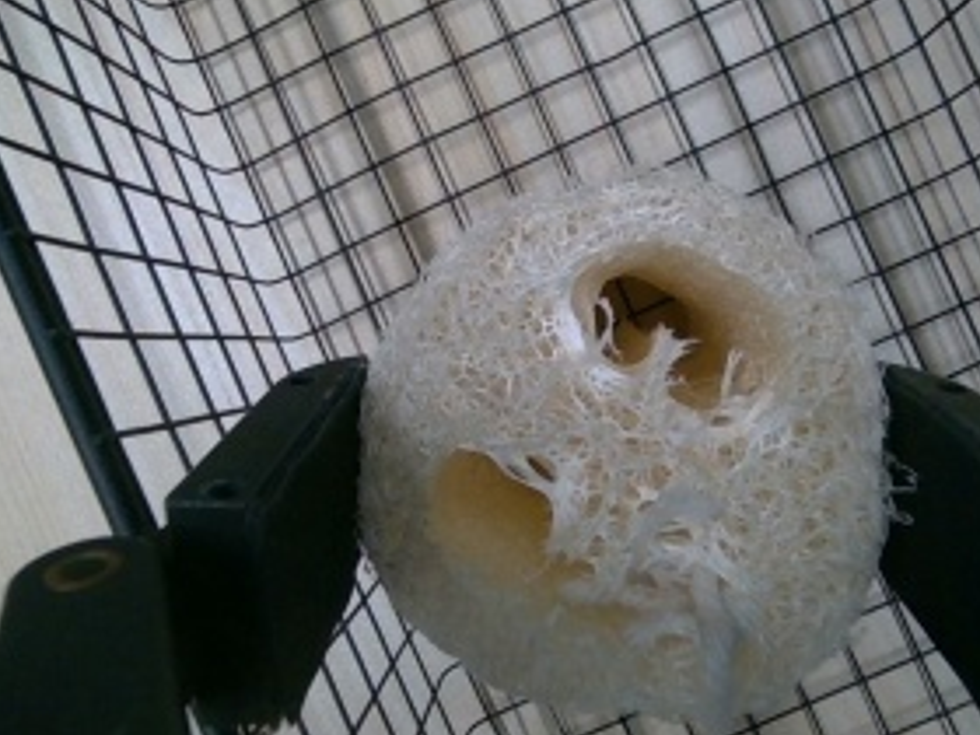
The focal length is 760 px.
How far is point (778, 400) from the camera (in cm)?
7.1
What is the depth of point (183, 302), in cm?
16.7
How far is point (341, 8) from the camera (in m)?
0.164
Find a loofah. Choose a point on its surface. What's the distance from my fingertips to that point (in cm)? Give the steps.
Where the fingertips would meet: pixel (598, 393), depth ≈ 11.2 cm
Loofah: pixel (624, 502), depth ≈ 6.9 cm
Ahead = object depth − fingertip depth = 6.9 − 11.2 = -4.3 cm
Right of the fingertips ≈ -0.1 cm
Down from the fingertips ≈ 0.7 cm
Distance = √(ahead² + right² + down²) = √((-4.3)² + (-0.1)² + 0.7²) = 4.4 cm
